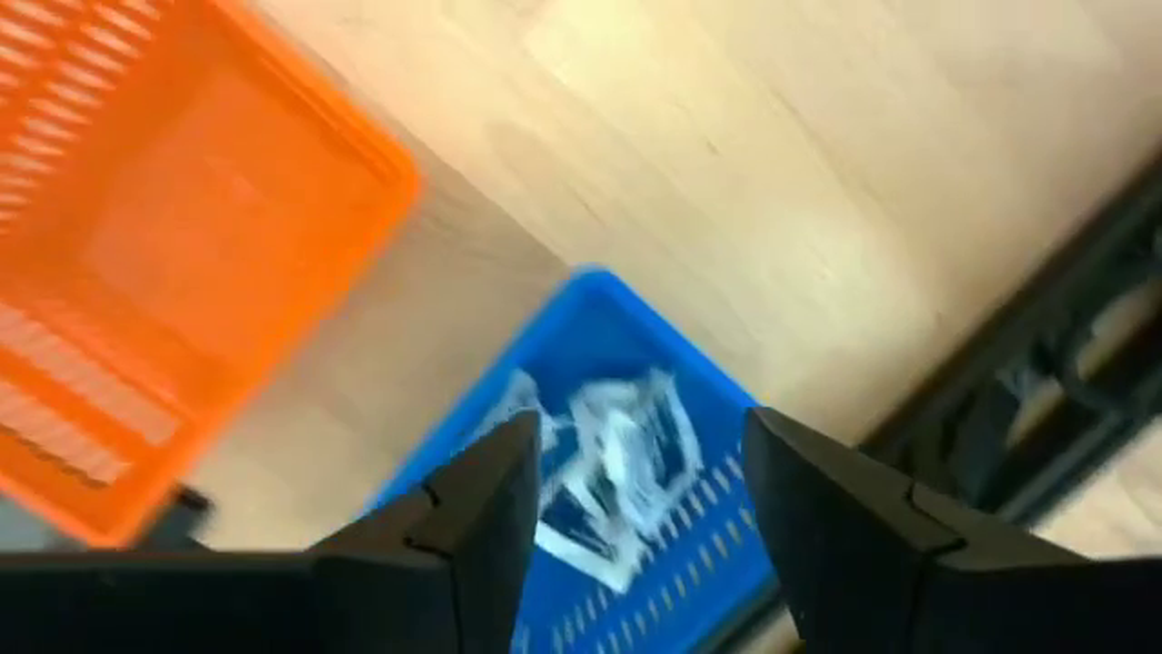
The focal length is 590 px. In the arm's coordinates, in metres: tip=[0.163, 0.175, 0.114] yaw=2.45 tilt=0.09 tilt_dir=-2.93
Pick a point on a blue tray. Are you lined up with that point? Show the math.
Blue tray: pixel (594, 336)
Spot straight below the gripper: (593, 290)
Offset right in the image ≈ 0.000 m
Offset up in the image ≈ -0.018 m
Image right, in the arm's axes = (cos(yaw), sin(yaw)) = (cos(2.45), sin(2.45)) = (-0.770, 0.638)
Image up, in the arm's axes = (-sin(yaw), cos(yaw)) = (-0.638, -0.770)
Move = offset right * image right + offset up * image up = 0.000 * (-0.770, 0.638) + (-0.018) * (-0.638, -0.770) = (0.011, 0.014) m
New position = tip + move = (0.163, 0.175) + (0.011, 0.014) = (0.174, 0.189) m
Distance to move = sqrt(0.011^2 + 0.014^2) = 0.018 m
Lined up (within 0.02 m)? 0.018 < 0.02, so yes
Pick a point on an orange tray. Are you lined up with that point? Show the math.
Orange tray: pixel (207, 189)
Spot straight below the gripper: (593, 290)
Offset right in the image ≈ -0.136 m
Offset up in the image ≈ 0.038 m
Image right, in the arm's axes = (cos(yaw), sin(yaw)) = (cos(2.45), sin(2.45)) = (-0.770, 0.638)
Image up, in the arm's axes = (-sin(yaw), cos(yaw)) = (-0.638, -0.770)
Move = offset right * image right + offset up * image up = -0.136 * (-0.770, 0.638) + 0.038 * (-0.638, -0.770) = (0.080, -0.116) m
New position = tip + move = (0.163, 0.175) + (0.080, -0.116) = (0.243, 0.059) m
Distance to move = sqrt(0.080^2 + (-0.116)^2) = 0.141 m
Lined up (within 0.02 m)? 0.141 >= 0.02, so no
